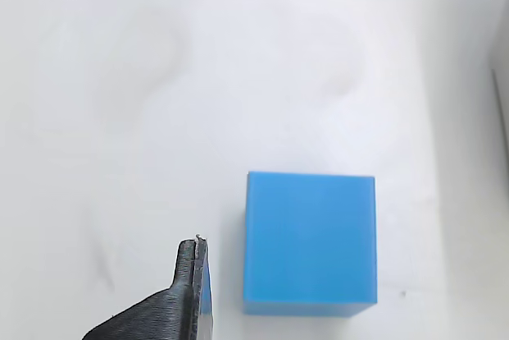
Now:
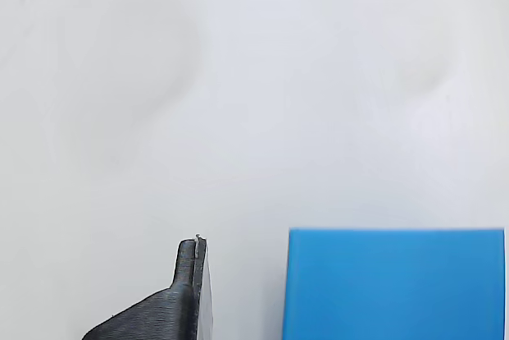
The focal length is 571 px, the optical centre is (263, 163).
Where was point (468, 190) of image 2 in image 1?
[360, 170]
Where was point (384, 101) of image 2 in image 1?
[312, 112]
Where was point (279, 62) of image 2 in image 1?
[248, 81]
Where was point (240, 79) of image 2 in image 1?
[223, 89]
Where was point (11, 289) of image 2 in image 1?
[61, 213]
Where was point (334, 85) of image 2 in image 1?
[282, 99]
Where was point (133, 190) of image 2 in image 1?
[151, 153]
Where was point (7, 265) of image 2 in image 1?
[58, 197]
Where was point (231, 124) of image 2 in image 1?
[216, 117]
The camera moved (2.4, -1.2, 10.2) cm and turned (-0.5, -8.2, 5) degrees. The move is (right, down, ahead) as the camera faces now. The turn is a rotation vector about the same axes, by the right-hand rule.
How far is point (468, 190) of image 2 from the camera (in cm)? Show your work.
Match in image 1: (360, 170)
Lens distortion: too large to triangulate
Depth ≈ 15.5 cm
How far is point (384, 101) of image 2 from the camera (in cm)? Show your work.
Match in image 1: (312, 112)
Lens distortion: small
Corrected for the turn = (312, 112) rotated by (0.5, 8.2, -5) degrees = (391, 98)
Shift in x = 391 − 384 = 7 px, too small to triangulate
Depth ≈ 16.8 cm
